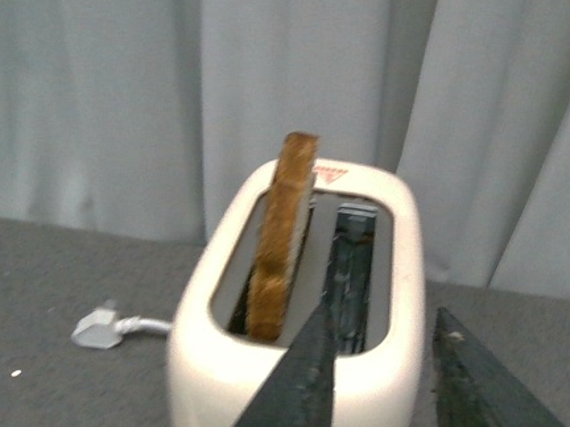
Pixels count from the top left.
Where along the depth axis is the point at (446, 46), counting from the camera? Around 41.2 cm.
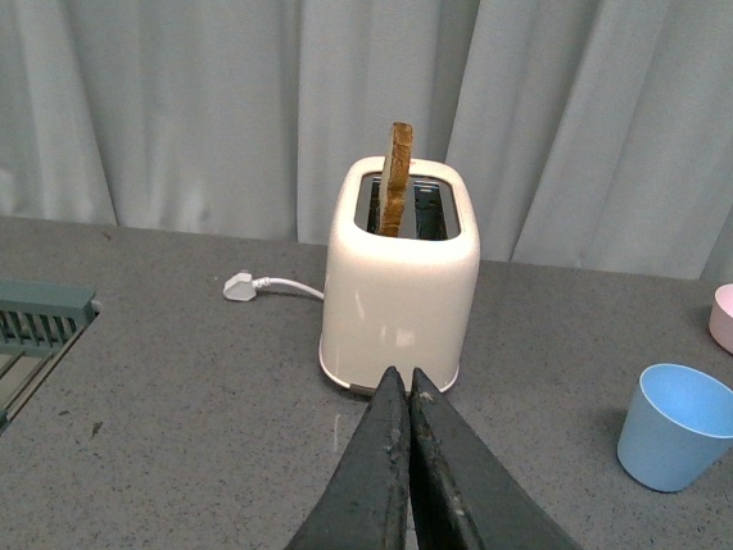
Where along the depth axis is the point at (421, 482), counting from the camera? Around 8.1 cm.
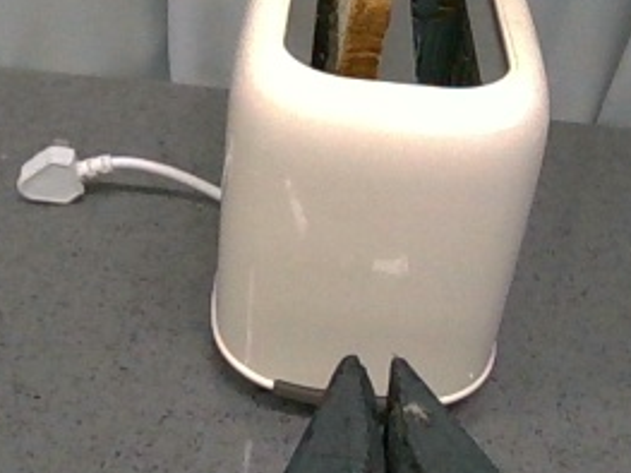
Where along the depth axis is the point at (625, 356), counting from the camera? Around 49.6 cm.
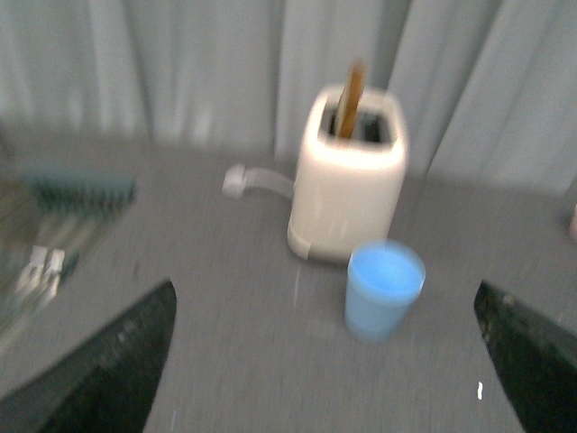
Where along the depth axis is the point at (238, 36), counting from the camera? Around 61.8 cm.
